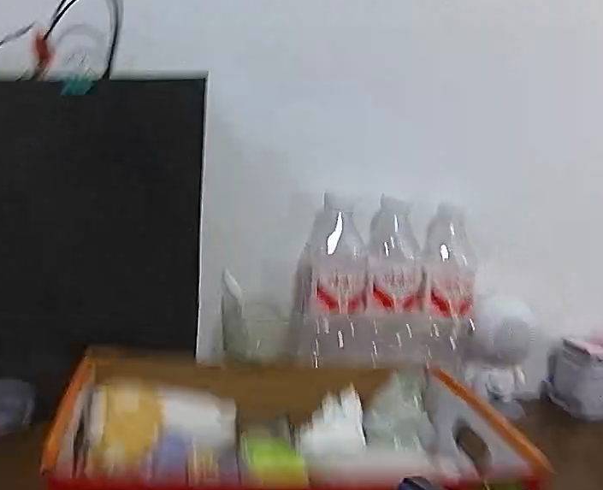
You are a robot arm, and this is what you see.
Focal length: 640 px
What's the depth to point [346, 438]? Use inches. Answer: Around 20.8 inches.
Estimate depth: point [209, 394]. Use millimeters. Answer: It's roughly 556 millimeters from the lens.
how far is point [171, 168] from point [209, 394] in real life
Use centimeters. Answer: Approximately 20.5 centimeters.
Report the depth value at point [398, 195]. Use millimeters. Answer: It's roughly 703 millimeters from the lens.
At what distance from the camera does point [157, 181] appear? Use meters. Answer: Close to 0.553 meters.
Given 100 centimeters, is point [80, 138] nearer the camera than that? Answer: Yes
